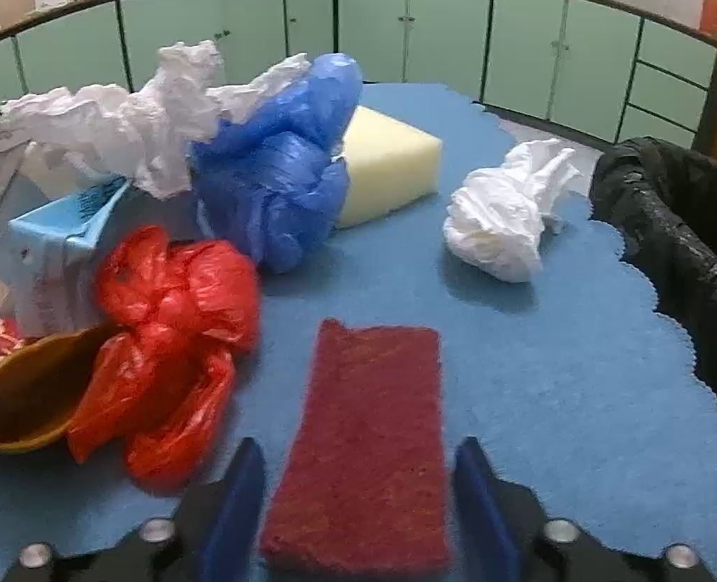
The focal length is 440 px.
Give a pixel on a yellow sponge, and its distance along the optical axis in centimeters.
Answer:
(394, 164), 22.0 centimeters

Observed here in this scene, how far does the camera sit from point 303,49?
2.15m

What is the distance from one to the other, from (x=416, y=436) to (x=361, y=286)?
0.275 ft

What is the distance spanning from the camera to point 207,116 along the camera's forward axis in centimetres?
12.5

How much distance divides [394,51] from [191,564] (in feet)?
8.40

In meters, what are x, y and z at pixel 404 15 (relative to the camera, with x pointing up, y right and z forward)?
(1.521, 0.239, 2.020)

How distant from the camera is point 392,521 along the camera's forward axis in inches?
3.71

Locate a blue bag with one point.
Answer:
[281, 171]

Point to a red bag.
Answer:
[175, 340]

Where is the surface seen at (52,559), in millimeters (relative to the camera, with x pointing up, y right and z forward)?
(-47, -58, 54)

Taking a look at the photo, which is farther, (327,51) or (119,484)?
(327,51)

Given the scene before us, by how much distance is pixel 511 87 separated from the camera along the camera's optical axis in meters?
1.94

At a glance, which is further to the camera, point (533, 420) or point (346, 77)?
point (346, 77)

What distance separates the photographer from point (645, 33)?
1.37 metres

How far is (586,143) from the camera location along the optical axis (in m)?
1.87

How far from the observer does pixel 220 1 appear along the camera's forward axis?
5.156 feet

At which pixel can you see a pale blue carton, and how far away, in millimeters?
(55,248), 109 millimeters

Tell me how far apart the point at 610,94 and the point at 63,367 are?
2.22 m

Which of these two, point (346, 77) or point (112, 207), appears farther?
point (346, 77)

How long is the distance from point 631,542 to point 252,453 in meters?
0.12

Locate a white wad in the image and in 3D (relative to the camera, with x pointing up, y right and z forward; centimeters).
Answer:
(507,220), at (3.0, 6.0, 16.7)

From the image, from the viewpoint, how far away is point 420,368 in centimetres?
13.1
